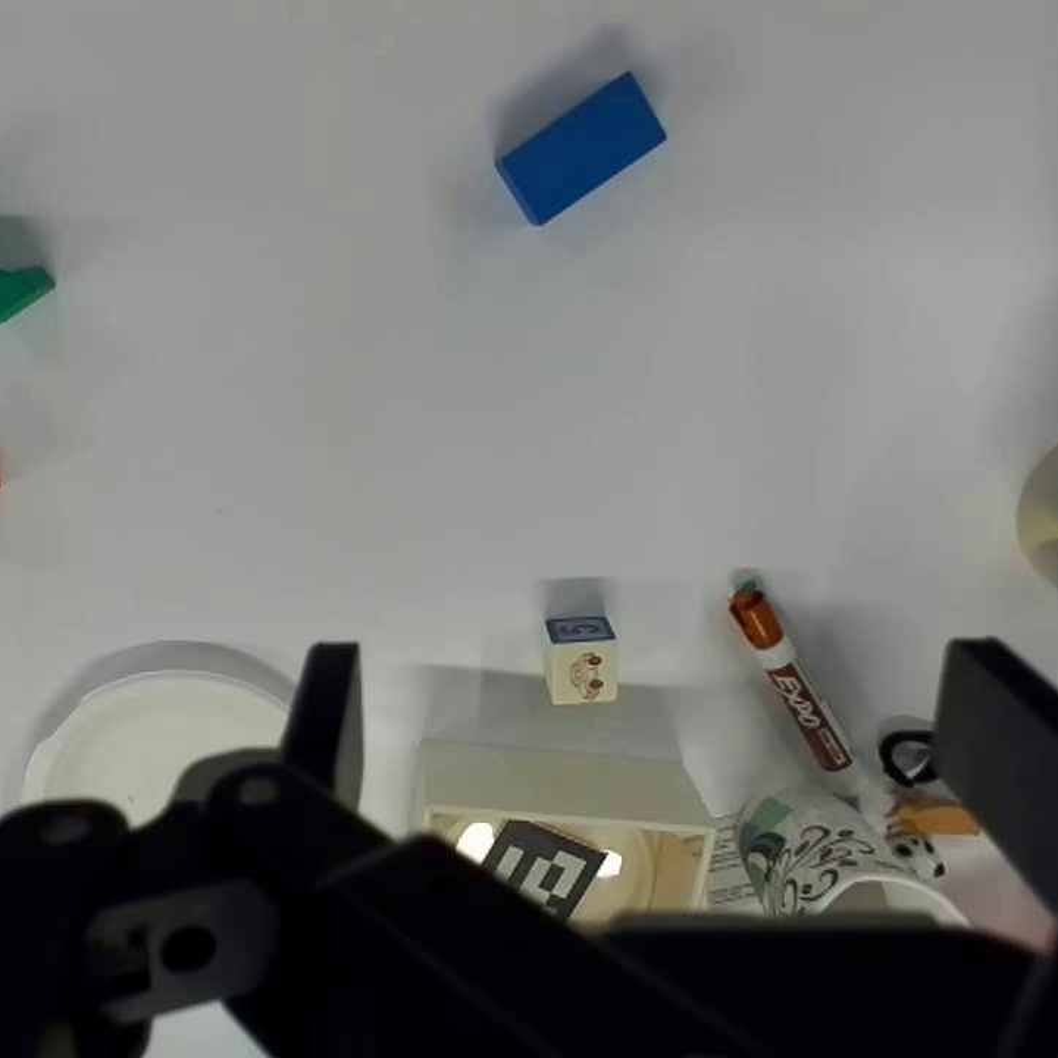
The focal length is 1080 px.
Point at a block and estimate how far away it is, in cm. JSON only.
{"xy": [604, 134], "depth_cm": 42.8}
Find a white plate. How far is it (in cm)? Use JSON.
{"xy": [168, 717], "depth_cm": 51.4}
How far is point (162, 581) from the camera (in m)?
0.499
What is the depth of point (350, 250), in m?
0.461
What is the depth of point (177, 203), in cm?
45.3
